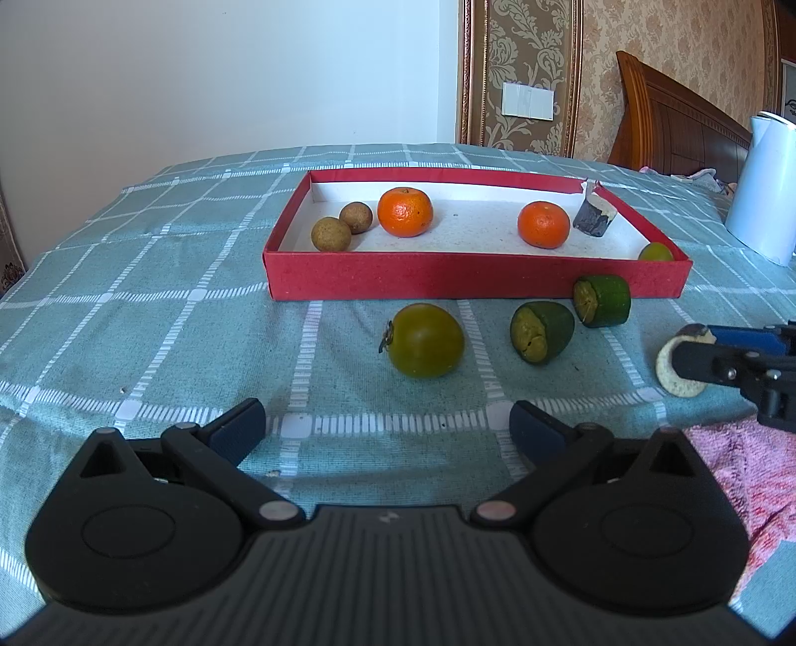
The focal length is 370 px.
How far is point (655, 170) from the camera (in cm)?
96.8
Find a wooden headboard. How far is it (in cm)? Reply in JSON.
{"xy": [672, 110], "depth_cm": 91.5}
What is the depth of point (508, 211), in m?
0.351
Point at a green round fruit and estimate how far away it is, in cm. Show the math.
Location: (426, 341)
Opposite edges: (389, 340), (464, 340)
Size in pixels = 464 - 389 = 75 px
Actual size ≈ 3.4 cm
Distance from the camera = focal length · actual size / size in pixels = 370 · 3.4 / 75 = 16.8 cm
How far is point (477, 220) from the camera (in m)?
0.329
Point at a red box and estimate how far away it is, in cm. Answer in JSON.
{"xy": [448, 283], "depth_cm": 22.0}
